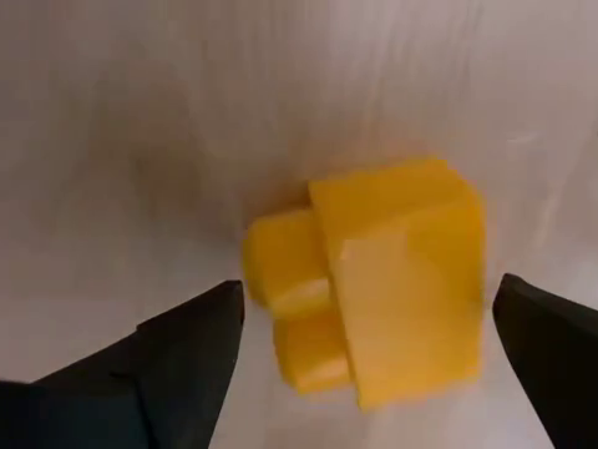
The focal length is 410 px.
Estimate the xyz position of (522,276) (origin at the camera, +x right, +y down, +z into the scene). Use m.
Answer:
(0.088, 0.020, 0.152)

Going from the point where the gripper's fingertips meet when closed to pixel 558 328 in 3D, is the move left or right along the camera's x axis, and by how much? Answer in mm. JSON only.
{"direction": "right", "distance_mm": 34}

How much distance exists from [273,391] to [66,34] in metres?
0.14

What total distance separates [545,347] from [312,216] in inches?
2.51

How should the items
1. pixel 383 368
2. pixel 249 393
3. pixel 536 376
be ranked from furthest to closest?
1. pixel 249 393
2. pixel 383 368
3. pixel 536 376

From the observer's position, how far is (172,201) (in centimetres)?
12.1

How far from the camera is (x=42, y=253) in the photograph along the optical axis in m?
0.12

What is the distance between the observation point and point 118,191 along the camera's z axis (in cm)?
11.8

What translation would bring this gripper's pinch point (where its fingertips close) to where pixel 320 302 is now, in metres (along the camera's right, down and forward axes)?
(-0.013, 0.002, 0.001)

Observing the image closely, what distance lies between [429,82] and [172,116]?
71 mm

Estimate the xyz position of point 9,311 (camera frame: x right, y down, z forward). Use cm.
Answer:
(-9.1, 2.7, 13.4)

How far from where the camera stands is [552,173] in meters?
0.13

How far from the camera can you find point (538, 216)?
138 mm

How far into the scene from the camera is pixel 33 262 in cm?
12.6

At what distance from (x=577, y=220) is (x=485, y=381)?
8.7cm

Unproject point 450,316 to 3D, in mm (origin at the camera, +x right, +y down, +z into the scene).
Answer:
(41, 25, 105)

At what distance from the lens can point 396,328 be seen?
10.5 centimetres

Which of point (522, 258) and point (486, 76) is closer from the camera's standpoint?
point (486, 76)

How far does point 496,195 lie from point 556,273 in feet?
0.17

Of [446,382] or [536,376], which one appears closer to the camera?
[536,376]

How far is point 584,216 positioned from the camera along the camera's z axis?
14.1 cm

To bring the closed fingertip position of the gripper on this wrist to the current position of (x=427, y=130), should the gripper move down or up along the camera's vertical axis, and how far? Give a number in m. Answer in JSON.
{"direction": "up", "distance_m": 0.047}

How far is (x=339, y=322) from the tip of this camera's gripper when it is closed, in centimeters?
1.1

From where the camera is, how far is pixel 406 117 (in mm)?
115

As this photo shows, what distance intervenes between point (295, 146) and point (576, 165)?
3.77 inches

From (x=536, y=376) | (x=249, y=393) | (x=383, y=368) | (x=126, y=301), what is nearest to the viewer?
(x=536, y=376)
